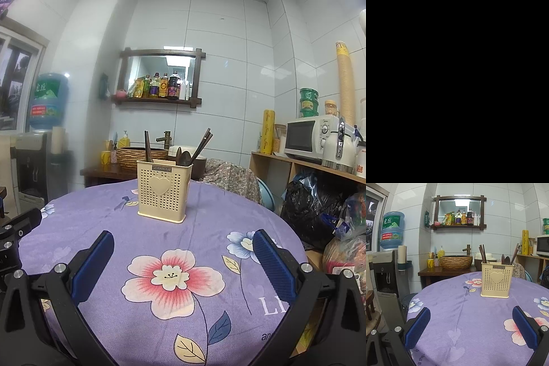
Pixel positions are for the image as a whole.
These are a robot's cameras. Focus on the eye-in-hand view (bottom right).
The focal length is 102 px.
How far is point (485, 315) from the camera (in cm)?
32.2
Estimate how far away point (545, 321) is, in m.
0.258
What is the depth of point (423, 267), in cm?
111.9
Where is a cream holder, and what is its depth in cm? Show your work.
Pixel: (495, 283)
Edge pixels: (481, 277), (510, 283)
Span in the image = √((510 - 481)² + (283 - 277)²) = 30 px
Physical span ≈ 13.2 cm
Distance from the camera = focal length · physical span / span in the image = 102 · 13.2 / 30 = 44.9 cm
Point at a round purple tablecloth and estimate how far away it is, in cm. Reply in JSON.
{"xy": [471, 316], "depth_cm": 31.8}
